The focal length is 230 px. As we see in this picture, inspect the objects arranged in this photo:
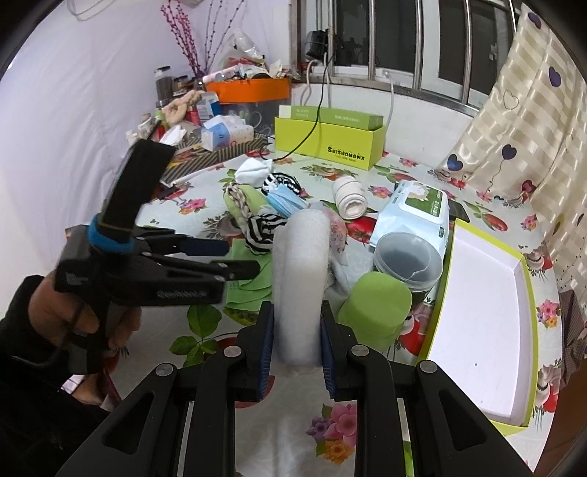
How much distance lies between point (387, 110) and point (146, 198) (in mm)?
655

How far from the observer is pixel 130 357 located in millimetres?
167

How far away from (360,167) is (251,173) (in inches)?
10.44

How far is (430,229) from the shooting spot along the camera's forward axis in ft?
0.735

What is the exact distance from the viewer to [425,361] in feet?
0.217

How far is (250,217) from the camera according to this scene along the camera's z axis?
28.1 cm

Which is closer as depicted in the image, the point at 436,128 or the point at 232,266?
the point at 232,266

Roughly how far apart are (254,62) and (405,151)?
57.7cm

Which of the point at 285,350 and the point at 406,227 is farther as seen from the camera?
the point at 406,227

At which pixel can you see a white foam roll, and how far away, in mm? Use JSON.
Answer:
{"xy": [302, 279], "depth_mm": 112}

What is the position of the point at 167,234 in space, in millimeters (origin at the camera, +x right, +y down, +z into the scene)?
(-127, -15, 205)

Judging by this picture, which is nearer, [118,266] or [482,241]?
[118,266]

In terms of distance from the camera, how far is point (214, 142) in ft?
1.807

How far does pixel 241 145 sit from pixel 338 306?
20.55 inches

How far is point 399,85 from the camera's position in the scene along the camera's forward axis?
1.486 feet

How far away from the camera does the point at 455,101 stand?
377mm

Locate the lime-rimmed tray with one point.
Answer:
(528, 330)

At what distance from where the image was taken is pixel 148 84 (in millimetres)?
698

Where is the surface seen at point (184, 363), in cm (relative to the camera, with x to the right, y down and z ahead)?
(-10.0, 10.5, 17.2)

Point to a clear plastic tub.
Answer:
[407,260]
